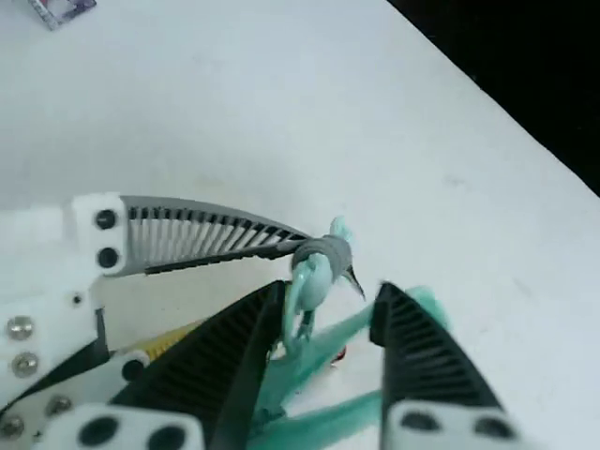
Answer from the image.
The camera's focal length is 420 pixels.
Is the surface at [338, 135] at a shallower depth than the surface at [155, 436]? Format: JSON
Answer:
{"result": false}
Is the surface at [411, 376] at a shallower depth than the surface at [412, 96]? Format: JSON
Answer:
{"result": true}
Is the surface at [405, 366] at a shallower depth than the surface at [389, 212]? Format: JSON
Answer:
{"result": true}
